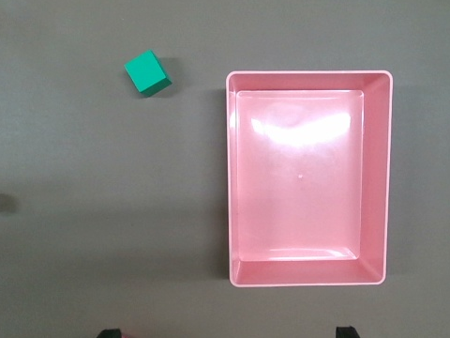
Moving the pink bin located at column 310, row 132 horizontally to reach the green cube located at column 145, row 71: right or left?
left
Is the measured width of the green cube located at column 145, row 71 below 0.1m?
yes
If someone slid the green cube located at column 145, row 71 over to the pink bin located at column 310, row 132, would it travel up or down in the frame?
down
